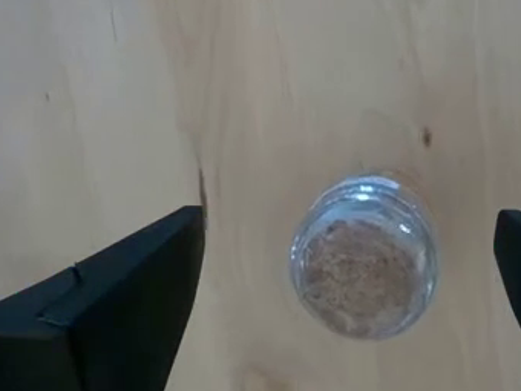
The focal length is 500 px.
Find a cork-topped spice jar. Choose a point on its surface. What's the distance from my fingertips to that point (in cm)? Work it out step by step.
Where the fingertips would meet: pixel (347, 229), depth ~ 11.0 cm
Cork-topped spice jar: pixel (363, 250), depth ~ 12.1 cm
Forward = object depth - fingertip depth = 12.1 - 11.0 = 1.1 cm
Right of the fingertips ~ 0.5 cm
Down from the fingertips ~ 0.7 cm
Total distance = sqrt(forward**2 + right**2 + down**2) = sqrt(1.1**2 + 0.5**2 + 0.7**2) = 1.4 cm
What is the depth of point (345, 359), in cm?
18.6
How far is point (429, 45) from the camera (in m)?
0.170
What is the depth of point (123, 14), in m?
0.196
